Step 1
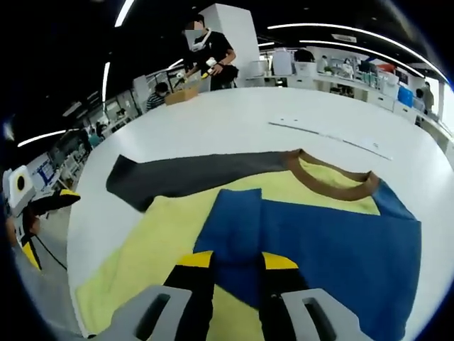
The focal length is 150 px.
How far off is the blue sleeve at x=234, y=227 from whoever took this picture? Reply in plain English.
The blue sleeve at x=234, y=227 has a depth from the camera of 0.141 metres.
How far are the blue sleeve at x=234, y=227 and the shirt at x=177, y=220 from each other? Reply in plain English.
Going straight from the blue sleeve at x=234, y=227 to the shirt at x=177, y=220 covers 0.068 metres.
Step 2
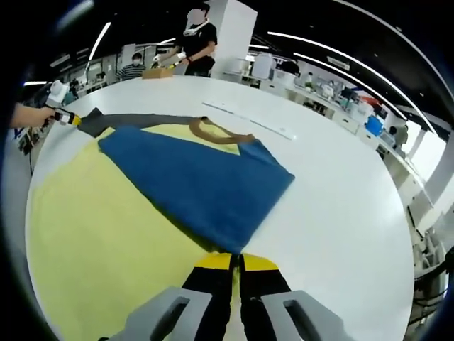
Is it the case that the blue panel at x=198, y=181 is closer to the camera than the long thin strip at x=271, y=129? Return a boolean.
True
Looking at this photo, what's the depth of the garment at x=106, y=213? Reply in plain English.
The range from the camera to the garment at x=106, y=213 is 0.121 metres.
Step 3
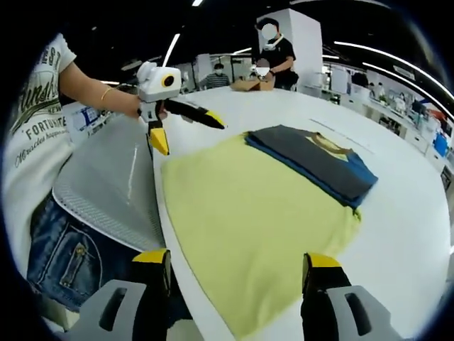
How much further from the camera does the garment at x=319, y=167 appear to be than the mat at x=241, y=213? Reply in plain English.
Measured from the camera, the garment at x=319, y=167 sits behind the mat at x=241, y=213 by 0.059 metres.
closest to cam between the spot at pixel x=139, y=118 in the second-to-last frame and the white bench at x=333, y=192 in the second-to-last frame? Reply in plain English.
Measured from the camera, the closer of the spot at pixel x=139, y=118 in the second-to-last frame and the white bench at x=333, y=192 in the second-to-last frame is the white bench at x=333, y=192 in the second-to-last frame.
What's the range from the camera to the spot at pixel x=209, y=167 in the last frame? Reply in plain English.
The photo places the spot at pixel x=209, y=167 in the last frame at a depth of 0.313 metres.
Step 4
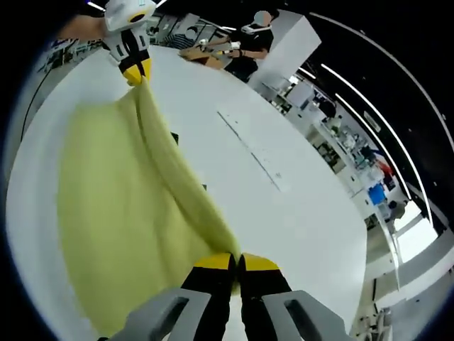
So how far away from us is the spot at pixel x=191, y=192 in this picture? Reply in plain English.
The spot at pixel x=191, y=192 has a depth from the camera of 0.145 metres.
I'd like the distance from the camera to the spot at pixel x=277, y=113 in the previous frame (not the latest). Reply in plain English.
Judging by eye, the spot at pixel x=277, y=113 in the previous frame (not the latest) is 0.577 metres from the camera.
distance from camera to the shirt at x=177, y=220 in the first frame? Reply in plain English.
From the lens, the shirt at x=177, y=220 in the first frame is about 0.161 metres away.
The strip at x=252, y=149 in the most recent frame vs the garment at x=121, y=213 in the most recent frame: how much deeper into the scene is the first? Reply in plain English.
The strip at x=252, y=149 in the most recent frame is more remote from the camera than the garment at x=121, y=213 in the most recent frame by 0.247 metres.
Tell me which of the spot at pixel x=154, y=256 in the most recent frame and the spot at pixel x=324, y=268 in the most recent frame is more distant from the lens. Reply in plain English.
Measured from the camera, the farther of the spot at pixel x=154, y=256 in the most recent frame and the spot at pixel x=324, y=268 in the most recent frame is the spot at pixel x=324, y=268 in the most recent frame.
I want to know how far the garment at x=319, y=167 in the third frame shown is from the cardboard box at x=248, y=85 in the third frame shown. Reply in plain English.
A straight line from the garment at x=319, y=167 in the third frame shown to the cardboard box at x=248, y=85 in the third frame shown would be 1.165 metres long.
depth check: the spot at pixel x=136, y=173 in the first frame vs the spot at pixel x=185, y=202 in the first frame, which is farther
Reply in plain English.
When the spot at pixel x=136, y=173 in the first frame and the spot at pixel x=185, y=202 in the first frame are compared by camera distance, the farther is the spot at pixel x=136, y=173 in the first frame.
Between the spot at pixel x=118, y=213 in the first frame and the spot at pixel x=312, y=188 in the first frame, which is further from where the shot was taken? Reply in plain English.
Of the spot at pixel x=312, y=188 in the first frame and the spot at pixel x=118, y=213 in the first frame, the one farther from the camera is the spot at pixel x=118, y=213 in the first frame.
